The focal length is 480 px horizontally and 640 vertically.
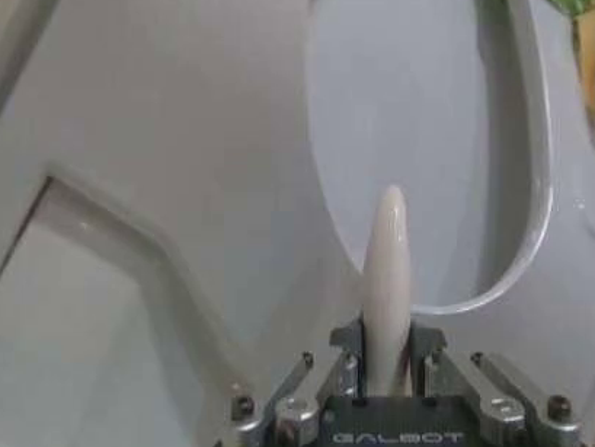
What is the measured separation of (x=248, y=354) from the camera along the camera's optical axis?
10.07 inches

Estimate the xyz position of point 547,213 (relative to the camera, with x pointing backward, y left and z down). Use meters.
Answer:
(-0.295, -0.167, -0.005)

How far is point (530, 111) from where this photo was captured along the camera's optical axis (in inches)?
13.56

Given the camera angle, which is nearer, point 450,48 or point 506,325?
point 506,325

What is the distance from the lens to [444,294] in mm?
336

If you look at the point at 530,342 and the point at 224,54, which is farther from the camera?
the point at 530,342

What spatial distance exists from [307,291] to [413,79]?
168mm

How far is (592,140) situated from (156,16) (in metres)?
0.327

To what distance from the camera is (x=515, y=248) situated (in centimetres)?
32.7

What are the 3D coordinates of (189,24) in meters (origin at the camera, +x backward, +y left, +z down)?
(-0.212, 0.047, -0.066)

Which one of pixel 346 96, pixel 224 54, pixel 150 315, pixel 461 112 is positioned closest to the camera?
pixel 224 54

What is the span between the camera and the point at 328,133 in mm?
304

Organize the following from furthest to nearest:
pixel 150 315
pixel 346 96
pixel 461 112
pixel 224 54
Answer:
pixel 461 112 > pixel 346 96 > pixel 150 315 > pixel 224 54

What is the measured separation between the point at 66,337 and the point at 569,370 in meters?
0.294

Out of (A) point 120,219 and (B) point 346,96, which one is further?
(B) point 346,96

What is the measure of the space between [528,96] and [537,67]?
0.062 ft

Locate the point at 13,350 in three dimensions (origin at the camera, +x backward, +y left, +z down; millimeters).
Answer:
(-235, 126, 42)

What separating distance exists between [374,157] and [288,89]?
112 millimetres

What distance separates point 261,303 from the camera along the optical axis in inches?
9.82

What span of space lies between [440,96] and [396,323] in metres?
0.217

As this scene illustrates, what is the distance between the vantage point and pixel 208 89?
22.1 cm

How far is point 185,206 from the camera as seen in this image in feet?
0.766

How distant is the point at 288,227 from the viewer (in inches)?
9.51
